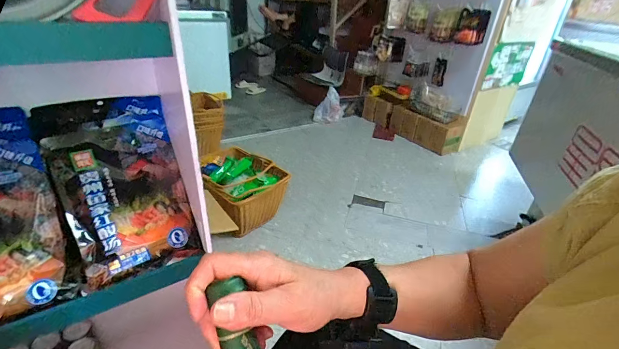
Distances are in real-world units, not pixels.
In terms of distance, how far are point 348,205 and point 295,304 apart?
5.186 feet

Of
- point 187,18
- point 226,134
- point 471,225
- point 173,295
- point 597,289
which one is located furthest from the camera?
point 226,134

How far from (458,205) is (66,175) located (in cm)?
179.4

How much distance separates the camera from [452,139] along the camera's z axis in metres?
2.331

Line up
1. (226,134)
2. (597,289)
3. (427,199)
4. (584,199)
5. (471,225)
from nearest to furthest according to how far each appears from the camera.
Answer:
(597,289), (584,199), (471,225), (427,199), (226,134)

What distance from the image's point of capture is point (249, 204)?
136.8 centimetres

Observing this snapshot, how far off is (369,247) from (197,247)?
3.490 feet

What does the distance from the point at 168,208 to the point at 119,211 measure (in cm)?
7.4

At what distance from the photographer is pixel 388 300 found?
288 mm

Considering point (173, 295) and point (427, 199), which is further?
point (427, 199)

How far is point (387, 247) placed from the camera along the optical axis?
1.490 metres

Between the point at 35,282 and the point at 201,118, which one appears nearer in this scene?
the point at 35,282

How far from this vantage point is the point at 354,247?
148.1 centimetres

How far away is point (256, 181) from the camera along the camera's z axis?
4.726 feet

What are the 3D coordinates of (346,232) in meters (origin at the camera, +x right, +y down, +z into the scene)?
(0.187, 0.291, 1.571)

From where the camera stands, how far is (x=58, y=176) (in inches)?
19.73

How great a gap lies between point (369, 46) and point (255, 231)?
200.3 centimetres

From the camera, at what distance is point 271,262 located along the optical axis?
23.4cm

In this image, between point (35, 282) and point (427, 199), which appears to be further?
point (427, 199)

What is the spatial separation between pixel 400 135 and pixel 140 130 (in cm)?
221.8

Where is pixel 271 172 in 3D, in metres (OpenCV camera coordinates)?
(-0.197, -0.011, 1.609)

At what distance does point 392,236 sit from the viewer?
5.116 feet

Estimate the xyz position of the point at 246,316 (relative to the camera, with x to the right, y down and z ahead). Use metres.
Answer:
(-0.041, 0.094, 0.207)
